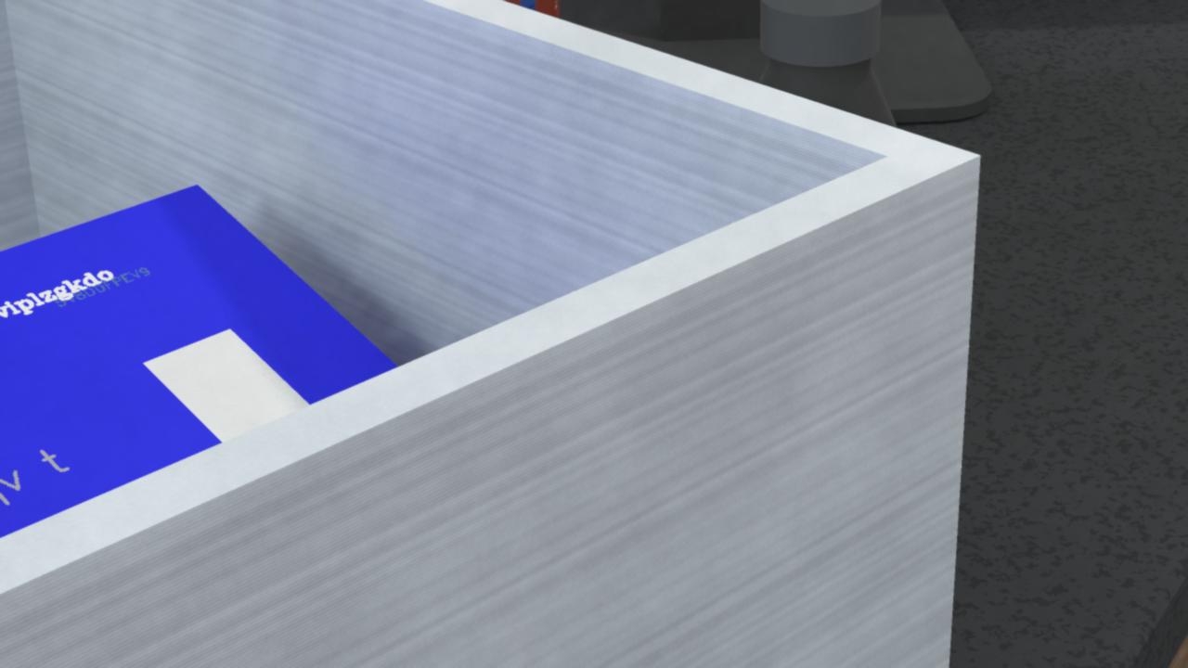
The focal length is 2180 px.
how far away is the spot at [377, 60] from the camera in this shot
In mm, please. A rough figure will do. Answer in a sentence.
From the viewpoint of this photo, the spot at [377, 60] is 575 millimetres away.

Work out how far the spot at [200, 246] is from the spot at [769, 505]. In mm, please. A rough figure will do. Answer in a sentence.
The distance from the spot at [200, 246] to the spot at [769, 505] is 212 millimetres.

Tell me the distance from the camera to the spot at [132, 581]. In mm, please. A rough figure will do. Answer in a sentence.
In this image, the depth of the spot at [132, 581] is roughly 330 millimetres.

